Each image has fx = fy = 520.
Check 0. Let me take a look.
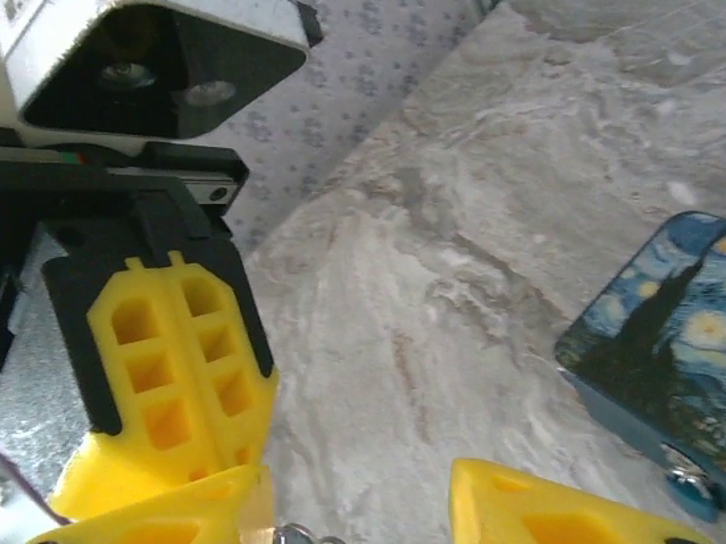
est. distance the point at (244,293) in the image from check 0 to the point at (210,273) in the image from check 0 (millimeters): 11
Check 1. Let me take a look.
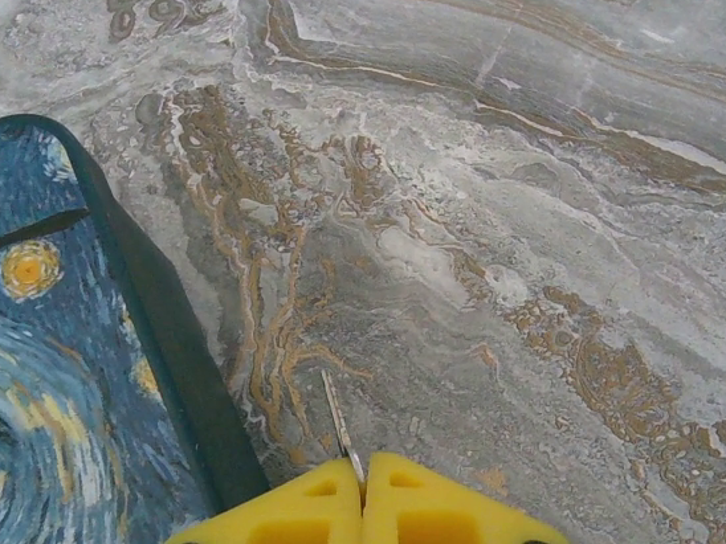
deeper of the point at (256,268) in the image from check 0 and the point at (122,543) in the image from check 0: point at (256,268) in the image from check 0
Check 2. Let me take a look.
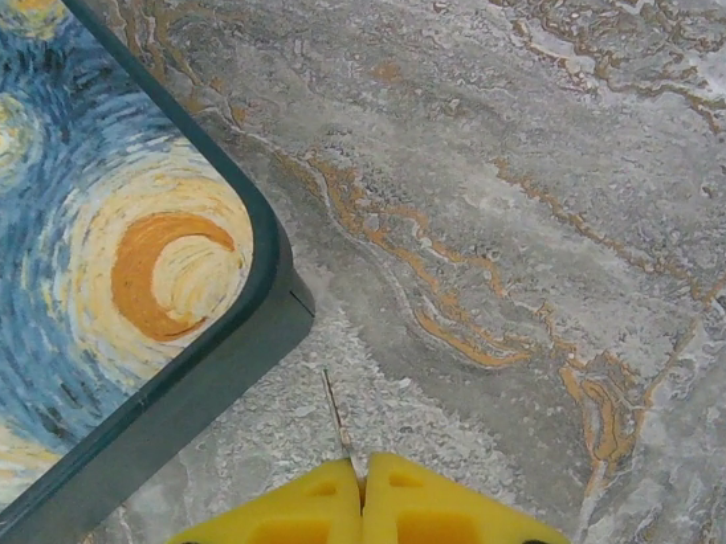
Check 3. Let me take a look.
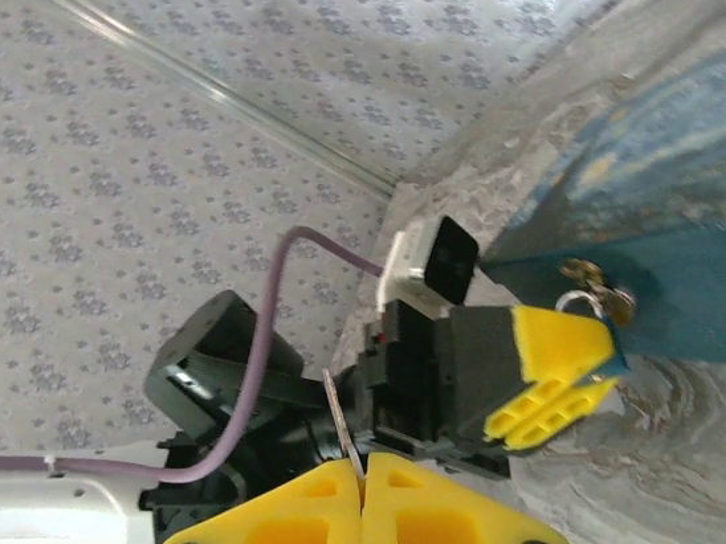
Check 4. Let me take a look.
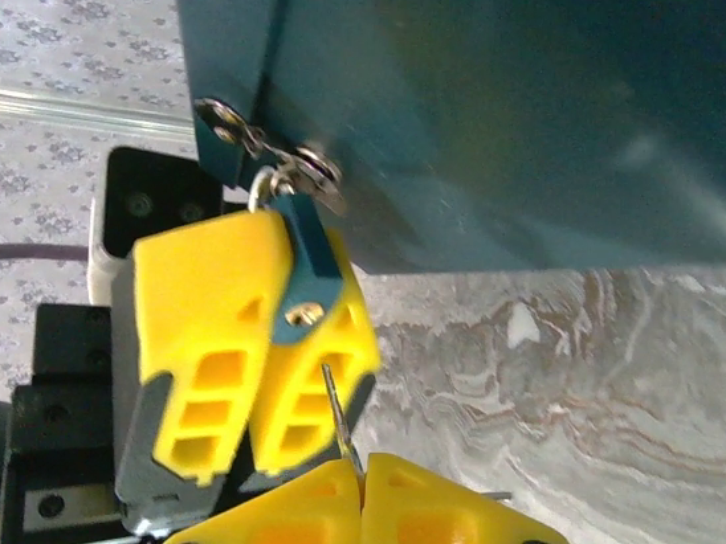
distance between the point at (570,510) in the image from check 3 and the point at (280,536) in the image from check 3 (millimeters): 277
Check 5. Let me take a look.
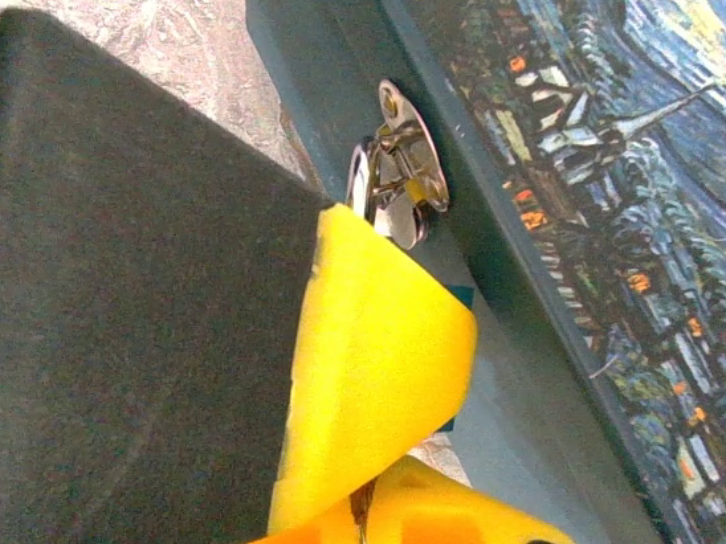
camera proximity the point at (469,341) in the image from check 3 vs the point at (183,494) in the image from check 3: point at (469,341) in the image from check 3
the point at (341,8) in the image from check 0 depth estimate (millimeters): 739
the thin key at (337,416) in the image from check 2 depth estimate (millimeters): 145
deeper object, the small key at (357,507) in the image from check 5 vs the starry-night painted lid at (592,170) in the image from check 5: starry-night painted lid
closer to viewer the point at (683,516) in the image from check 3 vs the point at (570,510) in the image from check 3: point at (683,516) in the image from check 3
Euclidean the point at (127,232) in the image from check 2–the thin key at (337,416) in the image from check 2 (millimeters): 75
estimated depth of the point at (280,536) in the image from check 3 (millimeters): 71
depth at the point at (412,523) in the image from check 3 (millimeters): 70
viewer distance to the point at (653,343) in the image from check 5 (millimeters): 86
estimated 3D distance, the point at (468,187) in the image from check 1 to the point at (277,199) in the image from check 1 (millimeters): 72
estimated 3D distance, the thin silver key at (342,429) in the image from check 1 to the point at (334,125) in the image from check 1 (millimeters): 117
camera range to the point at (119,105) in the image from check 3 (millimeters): 819
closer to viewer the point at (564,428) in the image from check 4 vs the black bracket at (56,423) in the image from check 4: black bracket at (56,423) in the image from check 4
